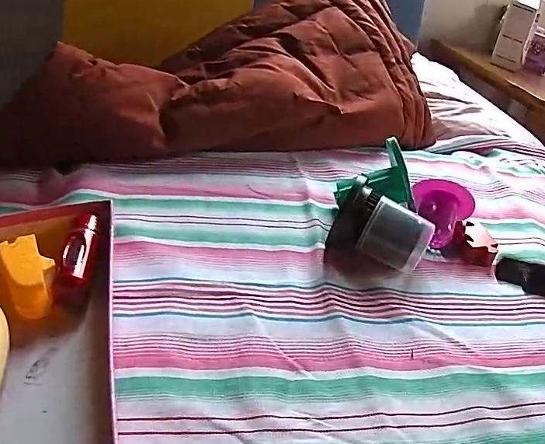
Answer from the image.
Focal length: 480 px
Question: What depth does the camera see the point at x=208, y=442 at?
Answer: Approximately 20.1cm.

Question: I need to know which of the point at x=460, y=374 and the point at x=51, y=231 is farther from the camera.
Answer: I think the point at x=51, y=231.

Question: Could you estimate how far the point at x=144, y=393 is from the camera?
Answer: It's 22.0cm away.

